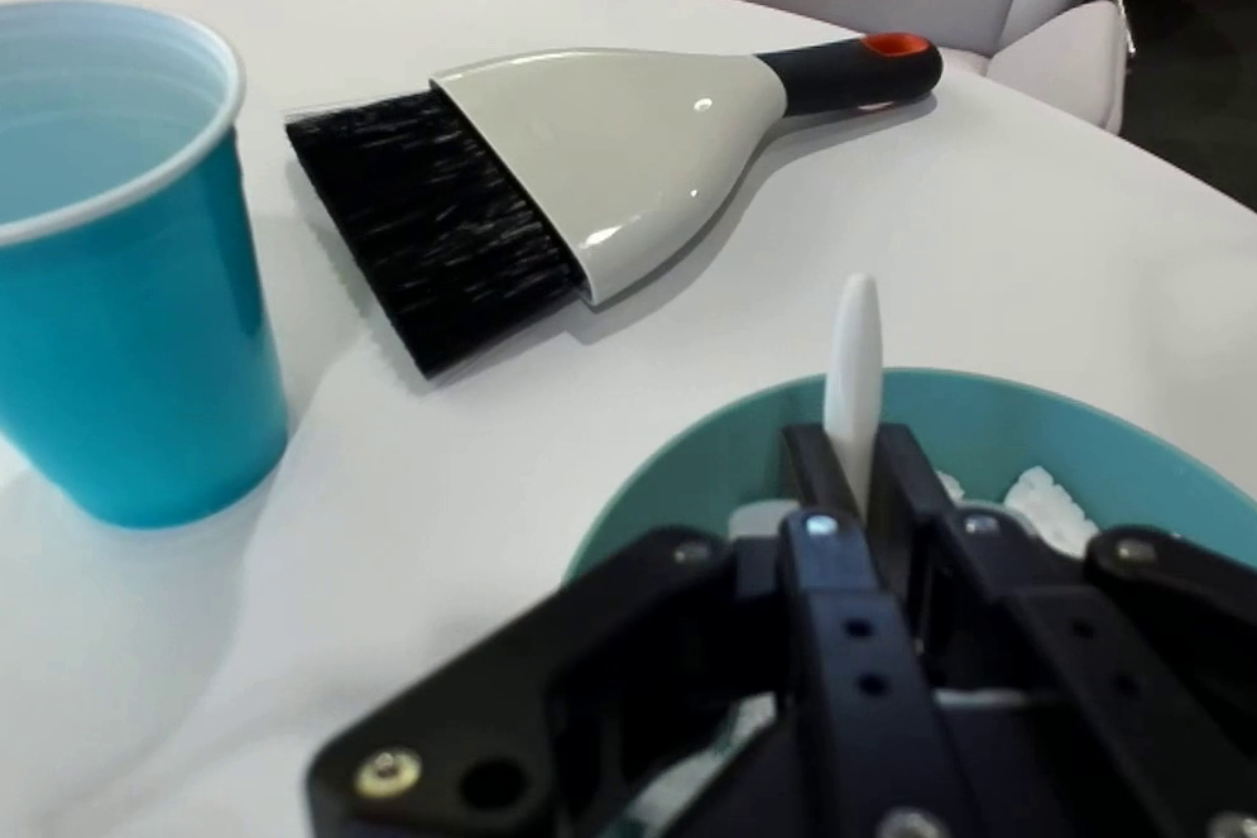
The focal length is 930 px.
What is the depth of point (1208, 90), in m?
1.977
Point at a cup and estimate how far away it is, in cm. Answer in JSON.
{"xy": [58, 264], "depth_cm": 18.0}
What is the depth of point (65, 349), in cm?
19.8
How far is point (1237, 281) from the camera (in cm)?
36.6
